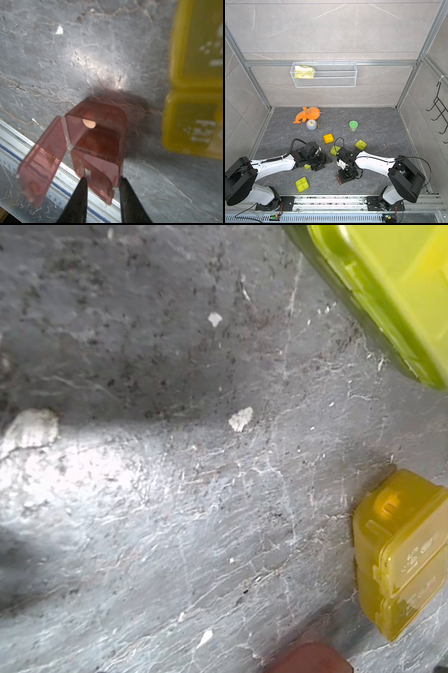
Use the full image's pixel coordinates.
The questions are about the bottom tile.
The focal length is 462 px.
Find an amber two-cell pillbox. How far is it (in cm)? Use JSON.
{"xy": [403, 551], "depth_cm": 16.3}
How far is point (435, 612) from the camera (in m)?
0.30
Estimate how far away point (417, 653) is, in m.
0.30
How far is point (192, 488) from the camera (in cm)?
12.0
